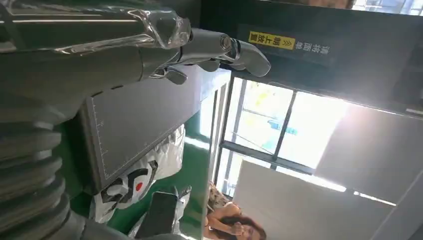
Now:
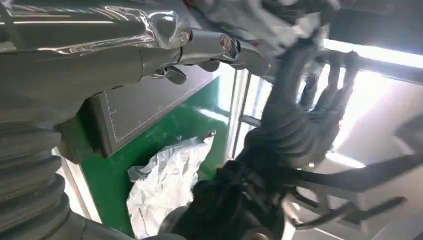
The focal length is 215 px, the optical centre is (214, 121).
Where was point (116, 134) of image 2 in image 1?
[106, 171]
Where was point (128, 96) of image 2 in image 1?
[118, 136]
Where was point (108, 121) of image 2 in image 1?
[99, 160]
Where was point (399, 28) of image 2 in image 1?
[343, 72]
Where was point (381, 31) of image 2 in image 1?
[331, 74]
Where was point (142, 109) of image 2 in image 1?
[130, 146]
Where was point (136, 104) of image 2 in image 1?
[125, 142]
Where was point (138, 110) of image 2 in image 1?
[126, 147]
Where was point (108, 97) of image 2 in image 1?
[100, 139]
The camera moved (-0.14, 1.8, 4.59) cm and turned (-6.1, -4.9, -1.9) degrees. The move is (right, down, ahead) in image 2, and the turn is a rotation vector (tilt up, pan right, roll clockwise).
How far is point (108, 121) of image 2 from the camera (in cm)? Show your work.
Match in image 1: (99, 160)
Lens distortion: small
With the camera's turn undone = (99, 160) rotated by (6.1, 4.9, 1.9) degrees = (122, 132)
Disparity in x = 122 − 108 = 14 px
Pixels from centre = 122 − 214 = -92 px
Depth = (focal length × move right − pixels from centre × move ahead) / disparity = (215 × (-0.14) − (-92) × 4.59) / 14 = (-30.1 − (-422.28)) / 14 = 392.18 / 14 = 28.0 cm
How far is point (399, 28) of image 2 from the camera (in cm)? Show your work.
Match in image 1: (343, 72)
Lens distortion: small
With the camera's turn undone = (343, 72) rotated by (6.1, 4.9, 1.9) degrees = (376, 49)
Disparity in x = 376 − 399 = -23 px
Pixels from centre = 376 − 214 = 162 px
Depth = (focal length × move right − pixels from centre × move ahead) / disparity = (215 × (-0.14) − 162 × 4.59) / (-23) = (-30.1 − 743.58) / (-23) = -773.68 / (-23) = 33.6 cm
